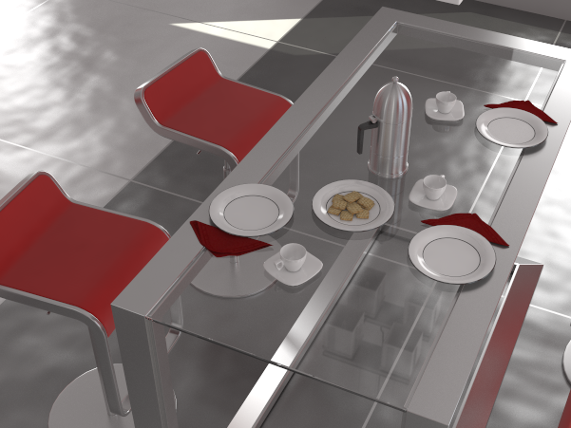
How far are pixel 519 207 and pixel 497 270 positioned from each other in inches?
10.4

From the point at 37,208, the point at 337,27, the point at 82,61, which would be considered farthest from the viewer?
the point at 337,27

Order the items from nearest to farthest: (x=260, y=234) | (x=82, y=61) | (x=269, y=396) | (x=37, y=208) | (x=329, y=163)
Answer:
1. (x=260, y=234)
2. (x=329, y=163)
3. (x=37, y=208)
4. (x=269, y=396)
5. (x=82, y=61)

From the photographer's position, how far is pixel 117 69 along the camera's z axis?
4718mm

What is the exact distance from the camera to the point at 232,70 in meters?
4.71

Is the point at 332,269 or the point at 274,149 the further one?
the point at 274,149

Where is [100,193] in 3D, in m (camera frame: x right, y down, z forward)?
(-0.83, -0.09, 3.87)

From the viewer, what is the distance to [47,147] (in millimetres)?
4146

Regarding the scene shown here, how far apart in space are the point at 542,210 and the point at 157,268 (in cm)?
228

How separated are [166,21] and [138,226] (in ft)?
9.51

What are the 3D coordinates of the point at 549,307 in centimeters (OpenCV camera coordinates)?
(105, 38, 328)

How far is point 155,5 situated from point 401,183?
11.4 feet

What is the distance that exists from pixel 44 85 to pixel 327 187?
9.15 ft

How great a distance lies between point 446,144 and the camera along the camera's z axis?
242cm

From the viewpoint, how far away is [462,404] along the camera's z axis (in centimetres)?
287

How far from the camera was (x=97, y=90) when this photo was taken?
455 cm

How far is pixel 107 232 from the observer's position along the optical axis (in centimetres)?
252

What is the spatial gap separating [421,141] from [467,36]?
2.29 feet

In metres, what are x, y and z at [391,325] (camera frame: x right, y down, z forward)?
(0.24, 0.25, 1.87)

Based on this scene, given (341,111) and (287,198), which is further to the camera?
(341,111)

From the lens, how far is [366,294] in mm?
1948

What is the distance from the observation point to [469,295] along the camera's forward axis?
6.37 ft

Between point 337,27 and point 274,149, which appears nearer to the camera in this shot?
point 274,149
